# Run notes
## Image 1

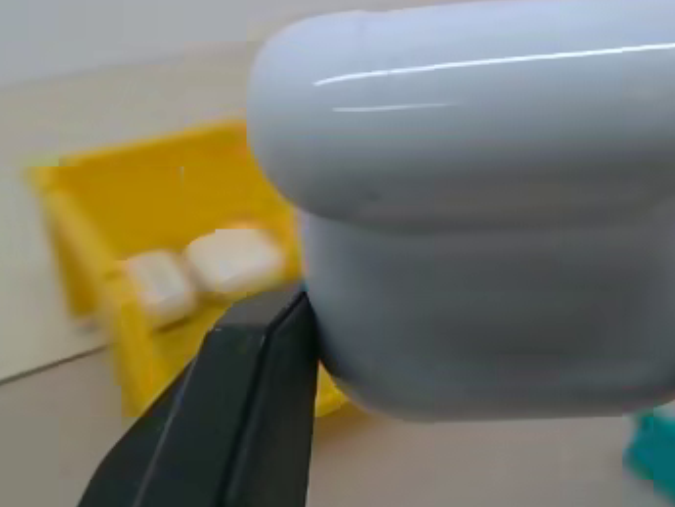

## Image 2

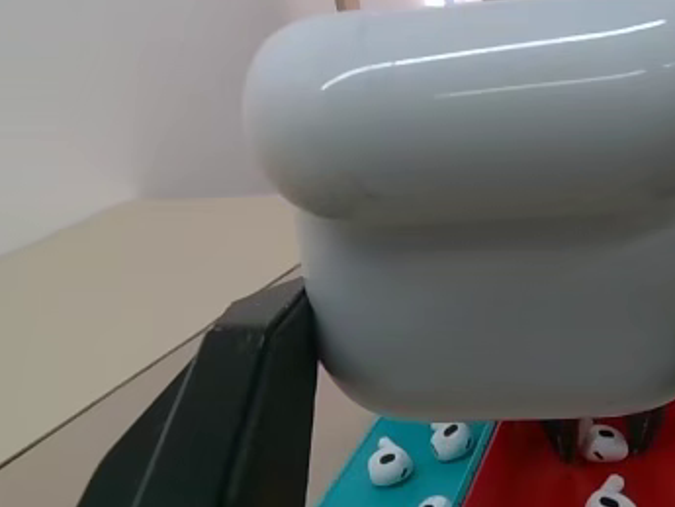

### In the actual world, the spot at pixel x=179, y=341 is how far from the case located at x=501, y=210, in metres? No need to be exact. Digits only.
0.45

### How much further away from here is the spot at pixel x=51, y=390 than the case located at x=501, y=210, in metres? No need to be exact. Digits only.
0.40

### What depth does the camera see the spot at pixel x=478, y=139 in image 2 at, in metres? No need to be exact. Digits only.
0.07

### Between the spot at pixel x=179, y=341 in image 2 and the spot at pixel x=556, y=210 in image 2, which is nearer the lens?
spot at pixel x=556, y=210 in image 2

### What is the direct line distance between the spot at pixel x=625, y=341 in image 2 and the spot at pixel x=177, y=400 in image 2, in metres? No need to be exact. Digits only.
0.05

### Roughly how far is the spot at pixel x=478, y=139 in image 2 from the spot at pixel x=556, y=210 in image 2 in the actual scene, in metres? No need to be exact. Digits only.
0.01

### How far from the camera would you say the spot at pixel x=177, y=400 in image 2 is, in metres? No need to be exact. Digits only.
0.07

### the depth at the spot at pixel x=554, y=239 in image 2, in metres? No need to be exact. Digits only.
0.08

